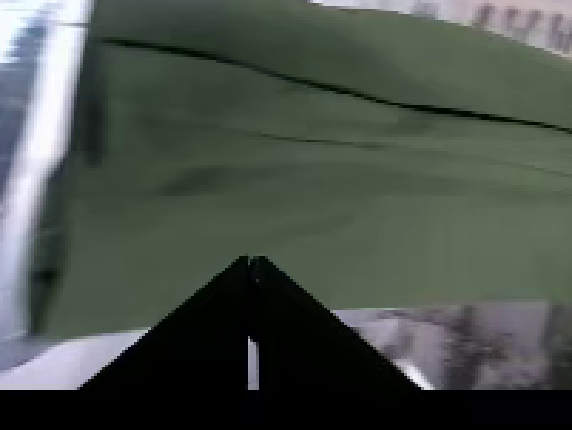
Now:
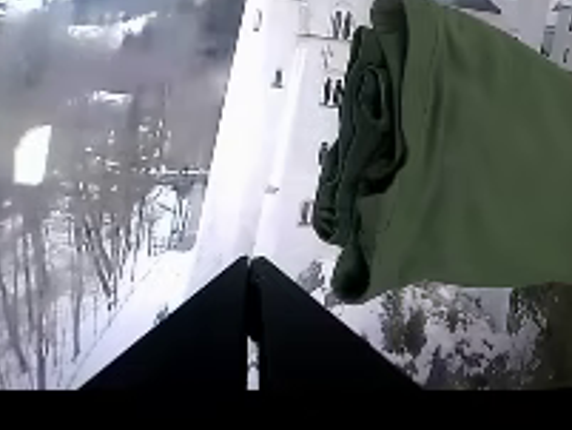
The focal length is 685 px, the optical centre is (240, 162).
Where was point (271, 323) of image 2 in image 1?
on the gripper
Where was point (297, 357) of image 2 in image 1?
on the gripper
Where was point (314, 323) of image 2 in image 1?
on the gripper
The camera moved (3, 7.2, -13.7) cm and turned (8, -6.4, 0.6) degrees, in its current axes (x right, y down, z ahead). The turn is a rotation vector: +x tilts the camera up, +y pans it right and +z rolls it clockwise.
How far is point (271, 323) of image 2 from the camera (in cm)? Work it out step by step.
Match in image 1: it moves with the camera, so can't triangulate
Estimated depth ≈ 13.1 cm
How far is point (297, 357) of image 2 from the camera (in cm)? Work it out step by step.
Match in image 1: it moves with the camera, so can't triangulate
Estimated depth ≈ 11.2 cm
